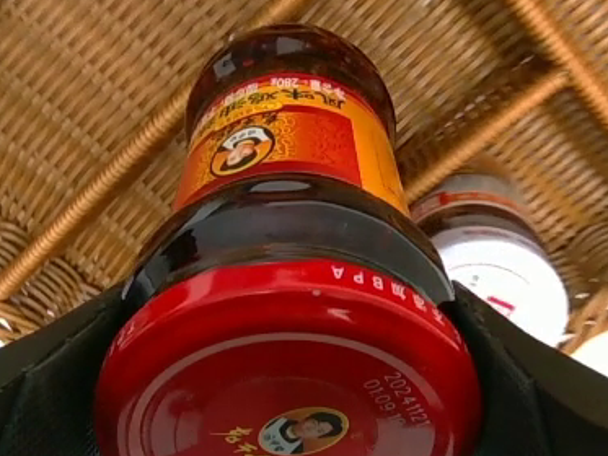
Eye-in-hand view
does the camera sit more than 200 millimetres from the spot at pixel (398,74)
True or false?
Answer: true
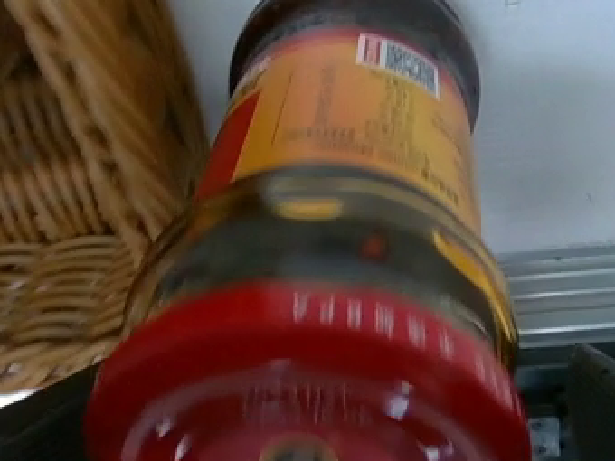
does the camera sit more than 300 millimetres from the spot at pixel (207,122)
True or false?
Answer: false
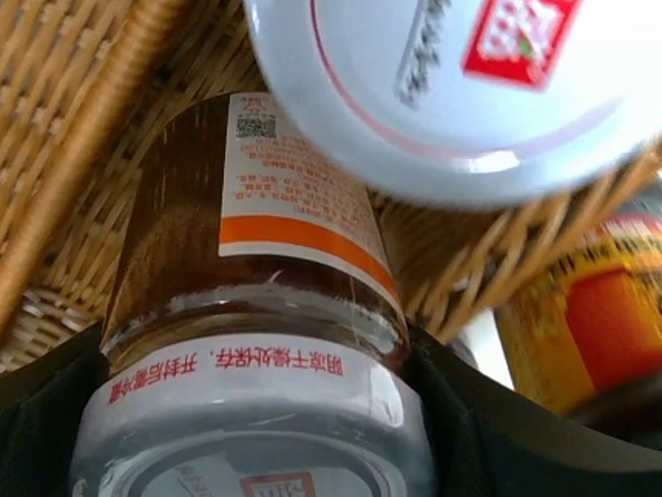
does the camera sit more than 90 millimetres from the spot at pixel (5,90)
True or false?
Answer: true
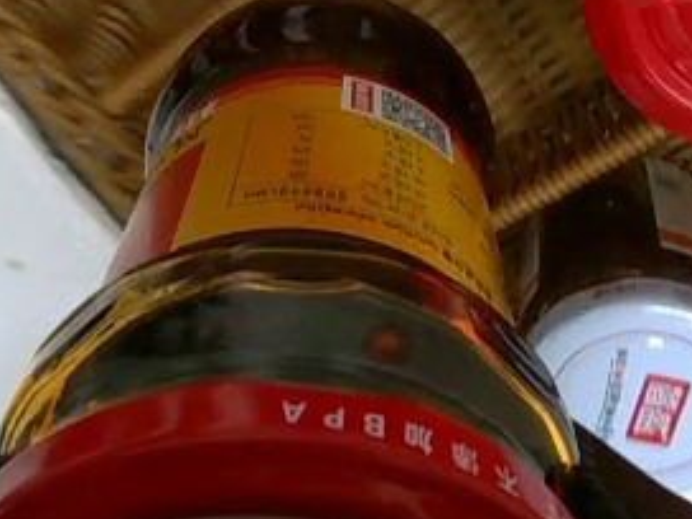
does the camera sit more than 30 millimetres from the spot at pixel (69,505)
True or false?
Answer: true
